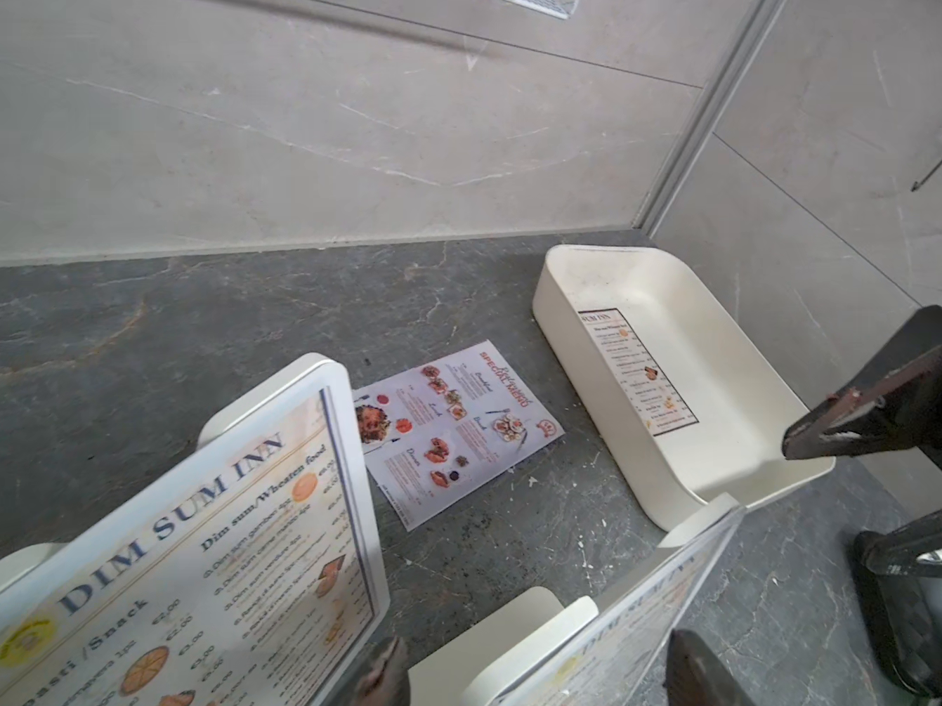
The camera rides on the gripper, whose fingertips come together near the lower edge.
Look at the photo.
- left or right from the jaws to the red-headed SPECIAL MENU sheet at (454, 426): Left
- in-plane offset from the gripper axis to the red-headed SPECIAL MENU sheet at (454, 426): 8.2 centimeters to the left, 14.6 centimeters down
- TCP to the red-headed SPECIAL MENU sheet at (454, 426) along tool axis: 34.4 centimeters
